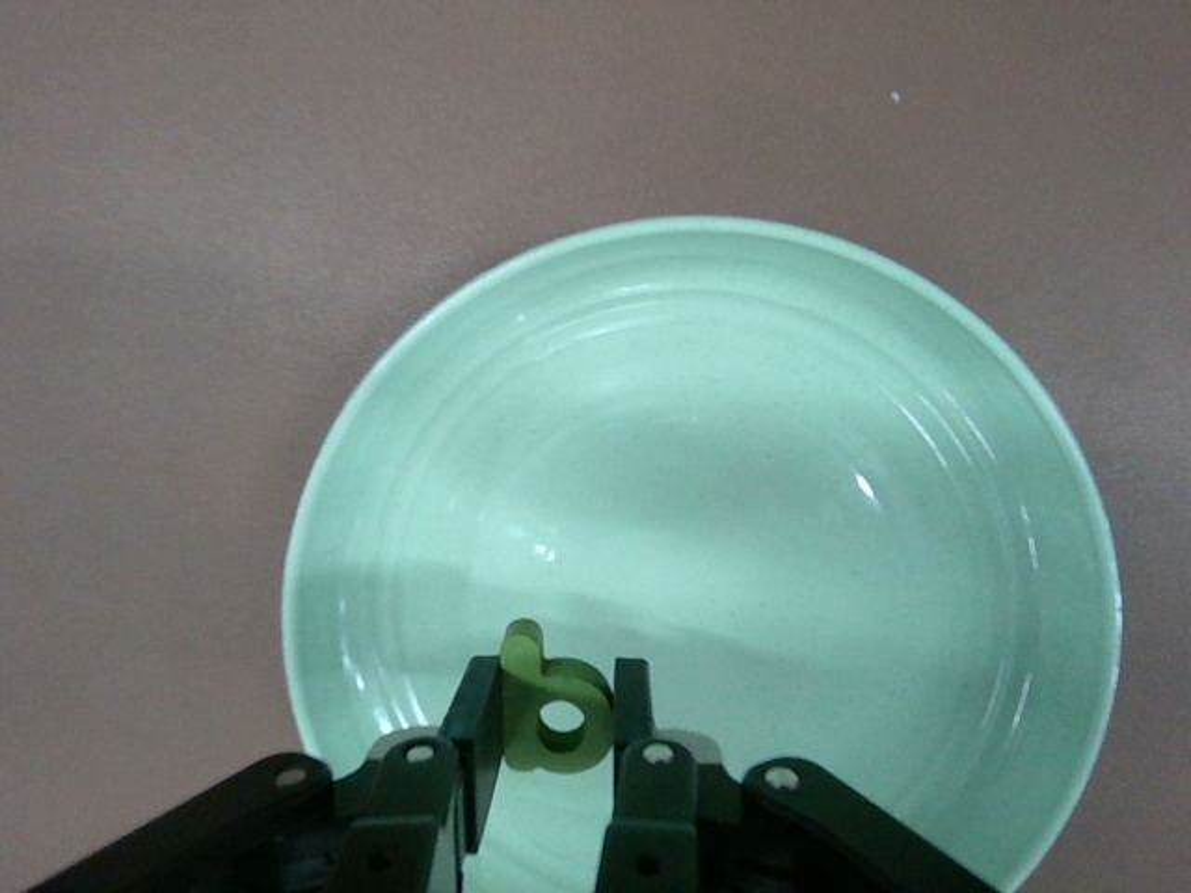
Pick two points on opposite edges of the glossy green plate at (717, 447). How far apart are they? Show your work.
Actual size ≈ 18.9 cm
Edges: (320, 457), (1118, 595)
Apparent size = √((1118 - 320)² + (595 - 457)²) = 810 px
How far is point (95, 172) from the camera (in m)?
0.192
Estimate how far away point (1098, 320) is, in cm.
18.6
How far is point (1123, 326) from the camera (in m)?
0.186
